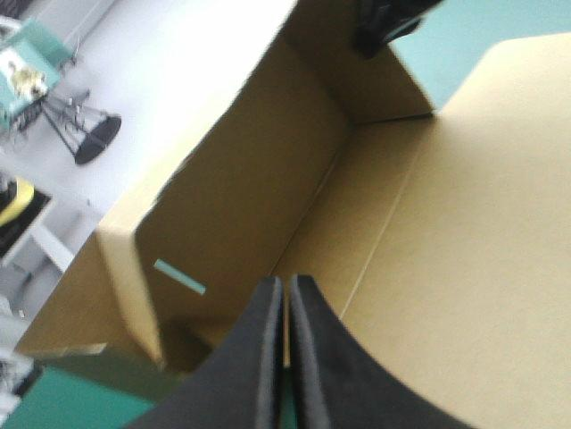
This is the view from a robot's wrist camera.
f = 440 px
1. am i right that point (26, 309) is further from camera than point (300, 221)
yes
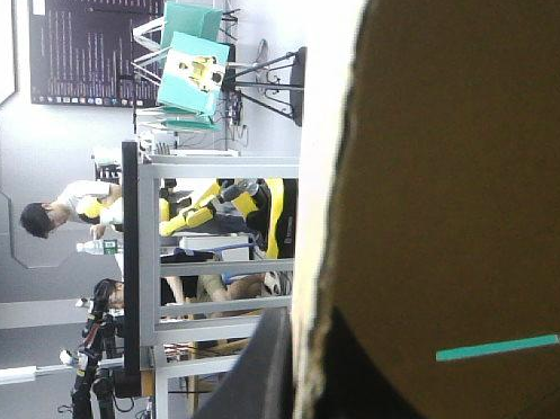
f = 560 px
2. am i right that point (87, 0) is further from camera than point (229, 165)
yes
